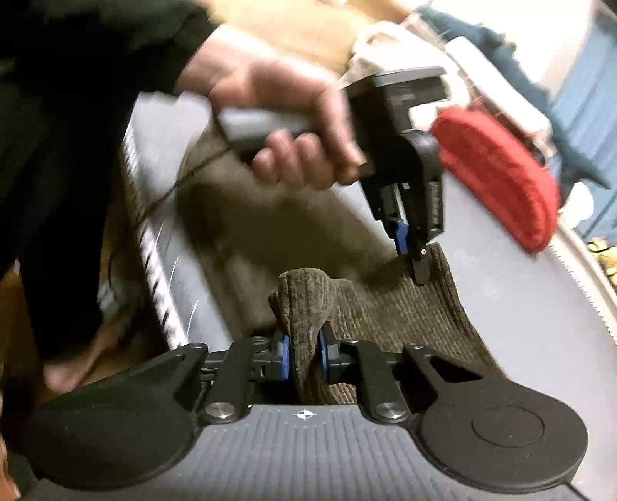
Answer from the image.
Operator: what is distance of the surface at column 479, row 54 to the camera
Robot: 80.4 centimetres
Operator: The surface at column 130, row 179 further away than the surface at column 527, row 96? True or false?
Robot: False
Operator: What distance is the surface at column 415, row 486 from the camera at?
Robot: 3.5 centimetres
Operator: How far from the camera would you say the surface at column 311, row 15 is?
Robot: 90.5 centimetres
Operator: the surface at column 295, row 19 further than 50 centimetres from cam
True or false?
Robot: True
